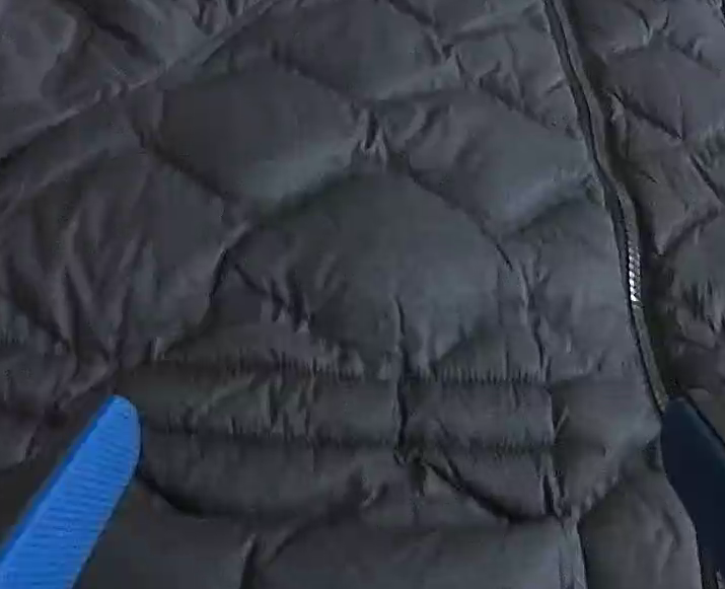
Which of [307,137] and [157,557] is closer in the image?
[157,557]

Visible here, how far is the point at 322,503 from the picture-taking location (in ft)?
0.58

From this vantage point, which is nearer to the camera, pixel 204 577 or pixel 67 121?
pixel 204 577

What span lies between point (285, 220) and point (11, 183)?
10.3 cm

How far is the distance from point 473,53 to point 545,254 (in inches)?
4.36

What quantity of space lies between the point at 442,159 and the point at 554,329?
81 millimetres

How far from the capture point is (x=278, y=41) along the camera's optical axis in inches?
10.18

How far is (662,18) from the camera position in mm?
309

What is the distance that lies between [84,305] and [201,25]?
143 mm

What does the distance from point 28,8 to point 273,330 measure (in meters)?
0.19

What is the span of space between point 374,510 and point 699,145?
0.771ft

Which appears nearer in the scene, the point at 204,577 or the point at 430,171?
the point at 204,577

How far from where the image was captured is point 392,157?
240 mm

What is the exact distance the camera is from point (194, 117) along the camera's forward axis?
0.23m

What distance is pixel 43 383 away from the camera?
17.7 cm

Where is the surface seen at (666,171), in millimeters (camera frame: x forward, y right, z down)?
(265, 143, -56)

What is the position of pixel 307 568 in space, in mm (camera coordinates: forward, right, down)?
(158, -15, 75)

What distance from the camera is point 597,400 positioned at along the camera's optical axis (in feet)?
0.70

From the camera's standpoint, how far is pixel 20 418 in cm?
17.0

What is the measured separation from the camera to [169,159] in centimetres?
21.5

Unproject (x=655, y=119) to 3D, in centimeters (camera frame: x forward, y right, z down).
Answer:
(27.9, 14.7, -8.6)
